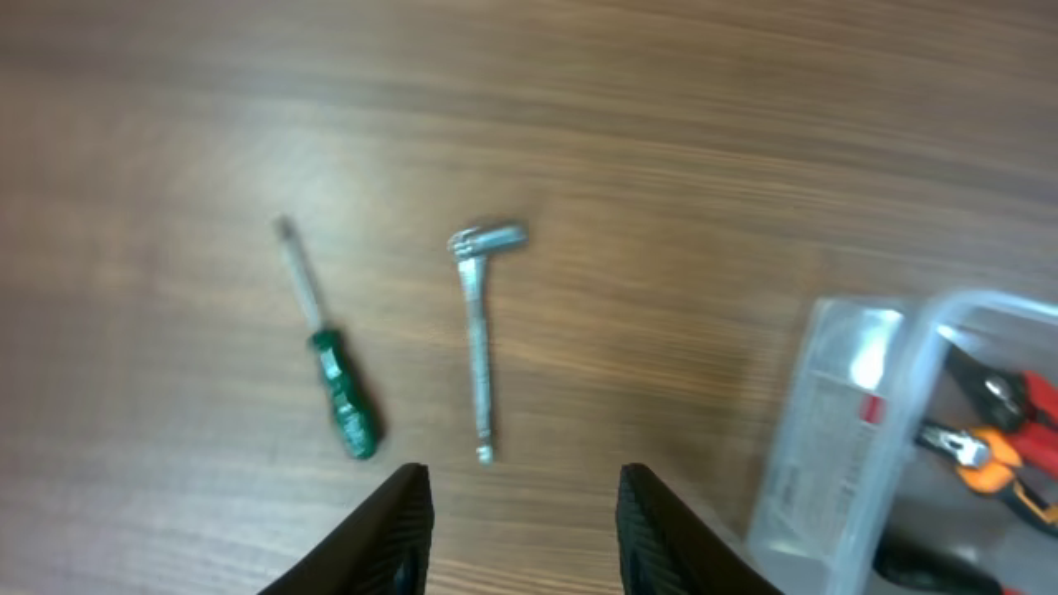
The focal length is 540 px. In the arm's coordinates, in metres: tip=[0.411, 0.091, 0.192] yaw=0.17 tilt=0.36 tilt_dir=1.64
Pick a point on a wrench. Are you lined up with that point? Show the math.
Wrench: at (480, 346)
Where the gripper would land: (515, 324)
Gap right in the picture ≈ -0.020 m
Gap up in the picture ≈ -0.013 m
Picture right, in the arm's axes = (cos(yaw), sin(yaw)) = (cos(0.17), sin(0.17)) = (0.986, 0.169)
Picture up, in the arm's axes = (-sin(yaw), cos(yaw)) = (-0.169, 0.986)
Move = gap right × picture right + gap up × picture up = -0.020 × (0.986, 0.169) + (-0.013) × (-0.169, 0.986) = (-0.018, -0.016) m
Target = tip + move = (0.411, 0.091) + (-0.018, -0.016) = (0.393, 0.075) m
Distance to move = √((-0.018)² + (-0.016)²) = 0.024 m
Lined up (within 0.02 m)? 0.024 ≥ 0.02, so no
